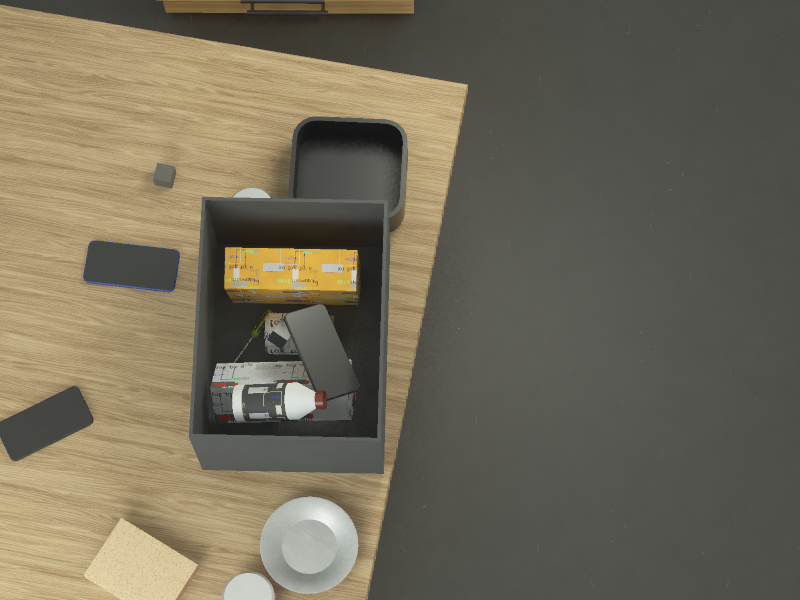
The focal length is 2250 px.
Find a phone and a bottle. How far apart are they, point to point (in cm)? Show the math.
Phone: pixel (131, 266), depth ≈ 381.6 cm
Bottle: pixel (275, 401), depth ≈ 352.7 cm
Gap across the image ≈ 33.9 cm
Depth gap = 381.6 - 352.7 = 28.9 cm
Straight-line distance = sqrt(gap across the image^2 + depth gap^2) = sqrt(33.9^2 + 28.9^2) = 44.5 cm
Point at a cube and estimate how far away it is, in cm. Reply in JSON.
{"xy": [164, 175], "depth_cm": 384.1}
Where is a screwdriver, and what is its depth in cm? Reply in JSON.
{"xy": [256, 330], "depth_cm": 377.0}
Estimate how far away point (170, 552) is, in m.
3.64
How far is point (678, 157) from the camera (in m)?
4.51
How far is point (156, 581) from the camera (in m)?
3.63
